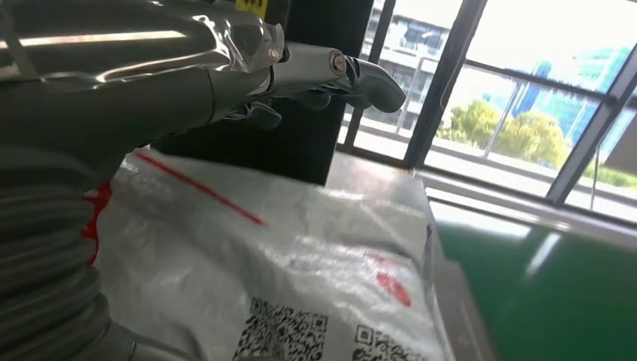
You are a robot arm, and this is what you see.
<question>Give me the depth of point column 191, row 152. Report lengths in m. Digits only.</question>
<answer>0.276</answer>
<question>Depth to point column 217, row 144, please. Report lengths in m. Digits only.</question>
<answer>0.270</answer>
<question>How far apart are point column 217, row 144 and point column 191, row 152 in real space, point to point in m? Digits only.</question>
<answer>0.026</answer>
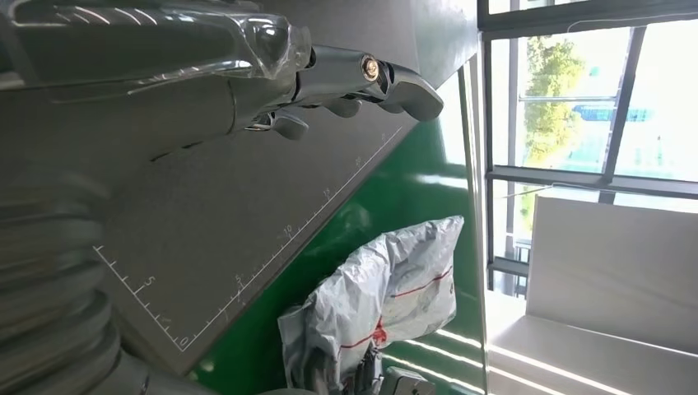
<question>Give me the depth of point column 172, row 362. Report lengths in m. Digits only.</question>
<answer>0.197</answer>
<question>Depth to point column 174, row 366, please. Report lengths in m. Digits only.</question>
<answer>0.198</answer>
<question>How far apart are point column 172, row 362 and point column 174, row 366 in real space, point to point in m? Digits only.</question>
<answer>0.003</answer>
